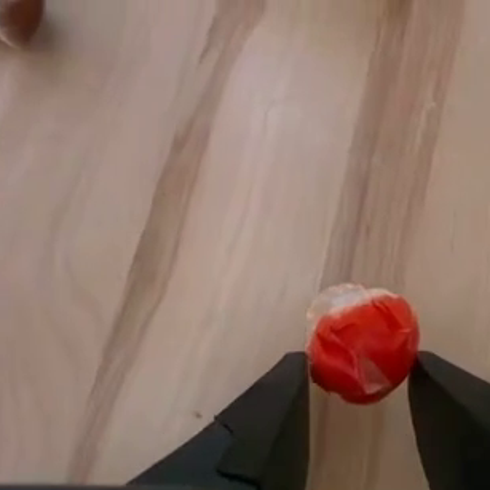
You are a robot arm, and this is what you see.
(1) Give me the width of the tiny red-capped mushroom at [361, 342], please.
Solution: 2.1 cm
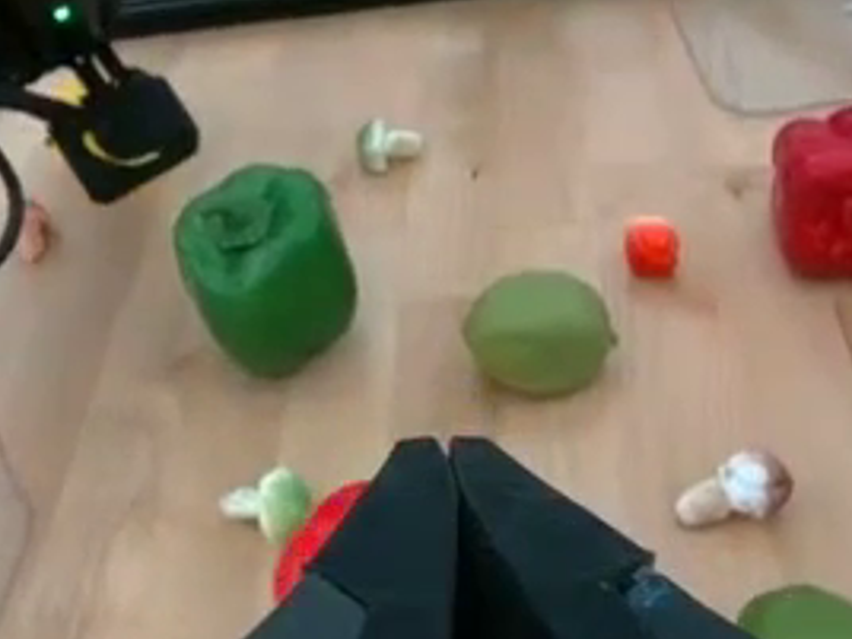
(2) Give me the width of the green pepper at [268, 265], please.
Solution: 6.8 cm
